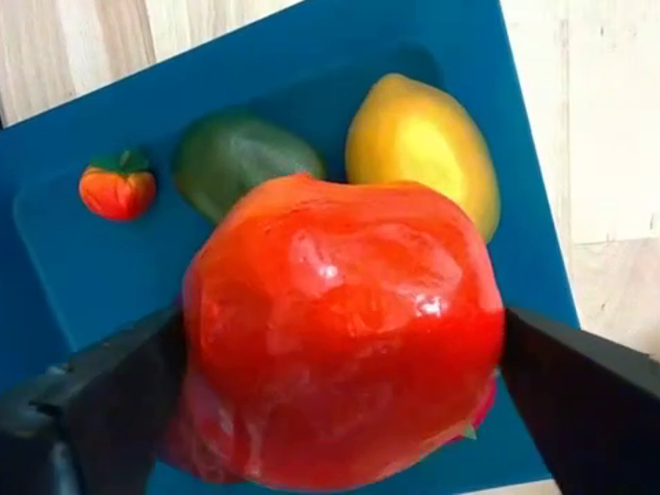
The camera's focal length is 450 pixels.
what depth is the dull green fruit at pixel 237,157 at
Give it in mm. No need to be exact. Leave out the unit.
174
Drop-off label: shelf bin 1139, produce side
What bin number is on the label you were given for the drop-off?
Bin 1139
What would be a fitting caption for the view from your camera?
Toy-like fruit over a blue tray
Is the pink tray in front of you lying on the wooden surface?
The tray lying on the wooden surface is blue, not pink.
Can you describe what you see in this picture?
A big shiny red fruit-like object is between two dark, blurry gripper fingers, above a blue tray holding a yellow lemon-like fruit, a dark green fruit and a tiny orange-red one, on a pale wooden surface.
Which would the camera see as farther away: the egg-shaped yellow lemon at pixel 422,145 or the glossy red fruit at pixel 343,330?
egg-shaped yellow lemon
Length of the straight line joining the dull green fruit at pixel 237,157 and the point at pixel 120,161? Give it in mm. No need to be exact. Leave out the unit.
65
